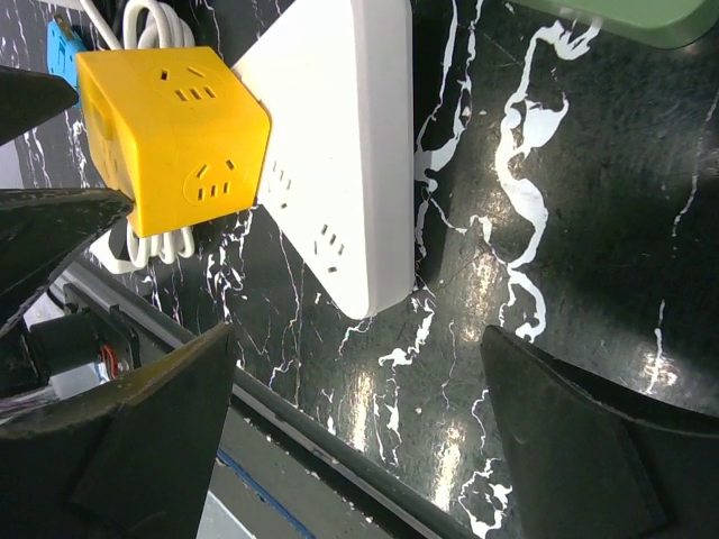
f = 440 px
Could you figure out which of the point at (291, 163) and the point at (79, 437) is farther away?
The point at (291, 163).

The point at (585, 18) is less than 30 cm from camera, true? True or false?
True.

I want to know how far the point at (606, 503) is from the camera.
About 7.2 cm.

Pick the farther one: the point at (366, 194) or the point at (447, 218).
The point at (447, 218).

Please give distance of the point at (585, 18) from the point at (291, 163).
About 12.2 cm.

